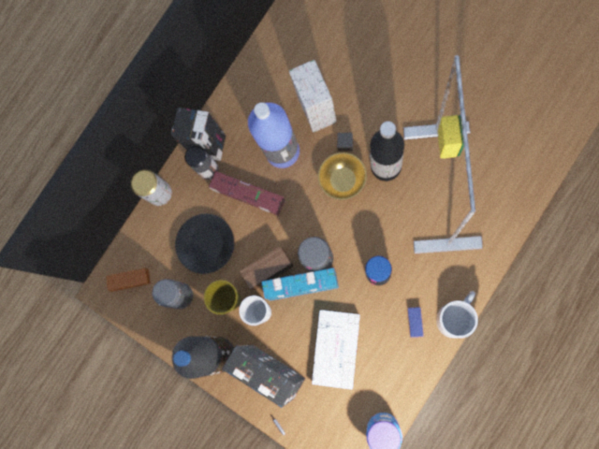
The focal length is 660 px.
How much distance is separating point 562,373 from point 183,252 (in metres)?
1.47

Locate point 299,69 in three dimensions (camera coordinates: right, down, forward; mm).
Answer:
(1, -358, 1527)

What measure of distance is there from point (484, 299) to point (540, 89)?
0.54 metres

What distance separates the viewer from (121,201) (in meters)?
1.91

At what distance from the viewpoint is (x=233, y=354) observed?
1.40 m

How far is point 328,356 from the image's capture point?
5.053 ft

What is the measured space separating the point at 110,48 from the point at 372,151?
1.73m

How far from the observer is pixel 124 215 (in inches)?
77.65

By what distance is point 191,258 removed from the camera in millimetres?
1649

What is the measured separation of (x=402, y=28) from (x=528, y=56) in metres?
0.32

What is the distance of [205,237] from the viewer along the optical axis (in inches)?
65.32

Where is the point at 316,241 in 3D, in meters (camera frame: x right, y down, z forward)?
(0.039, 0.039, 1.496)

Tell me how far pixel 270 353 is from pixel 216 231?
331 millimetres

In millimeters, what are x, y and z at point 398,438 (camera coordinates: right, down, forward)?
(207, 449, 1389)

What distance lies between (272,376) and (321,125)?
638mm

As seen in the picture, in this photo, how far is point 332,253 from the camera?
1595 mm

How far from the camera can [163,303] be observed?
1.51 m

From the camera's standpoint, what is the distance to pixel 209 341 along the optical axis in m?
1.41
